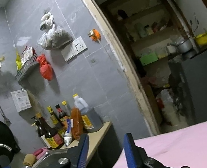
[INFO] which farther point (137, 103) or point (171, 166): point (137, 103)
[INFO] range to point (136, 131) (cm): 72.5
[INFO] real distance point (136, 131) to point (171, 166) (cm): 49.7
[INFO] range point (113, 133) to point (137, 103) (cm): 26.7
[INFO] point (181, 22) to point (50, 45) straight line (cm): 170.1
